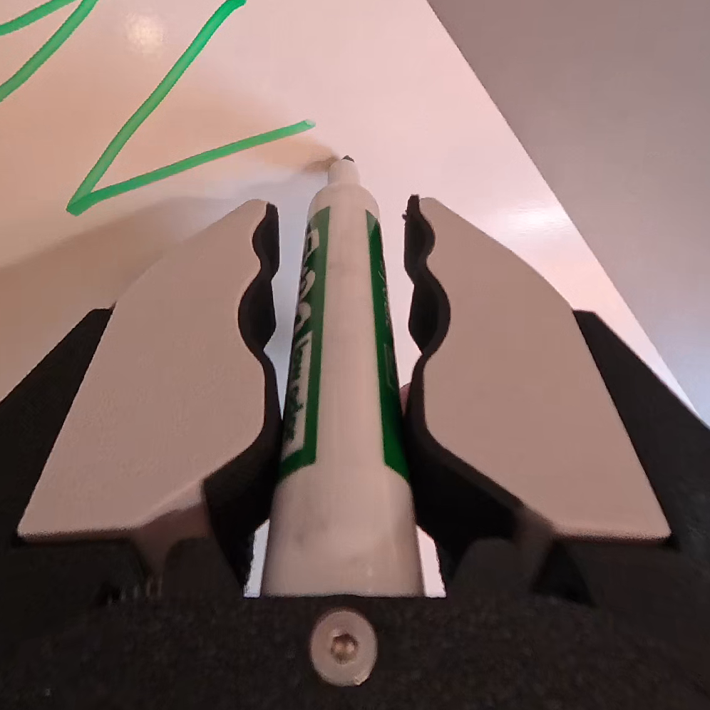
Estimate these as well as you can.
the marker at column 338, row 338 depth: 8.8 cm.
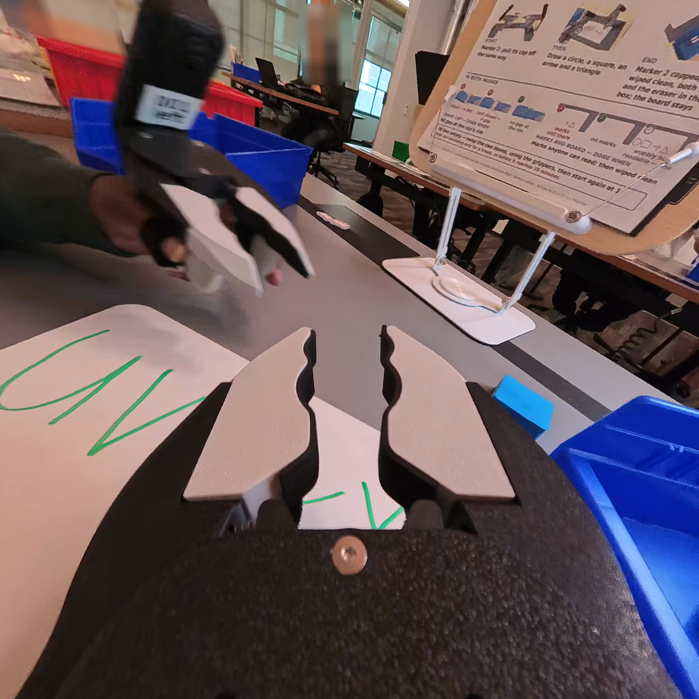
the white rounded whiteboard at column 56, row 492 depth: 14.7 cm.
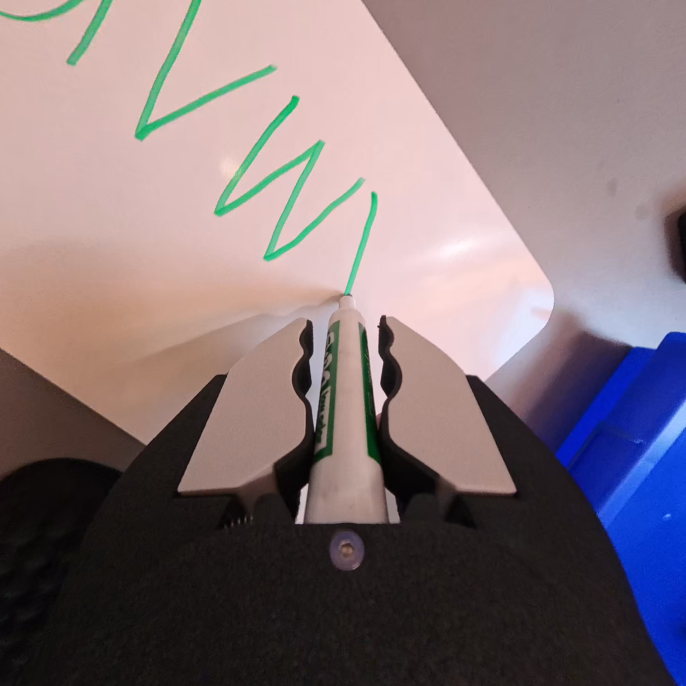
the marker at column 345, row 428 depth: 7.5 cm.
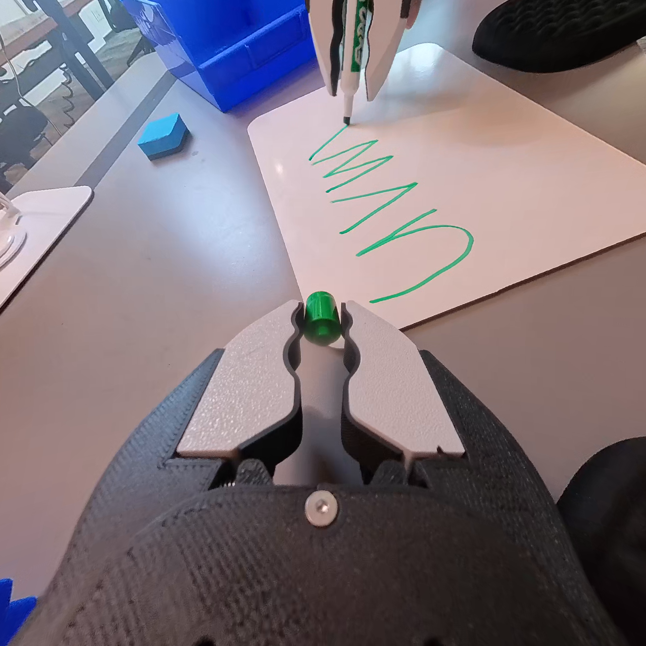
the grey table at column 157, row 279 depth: 23.4 cm.
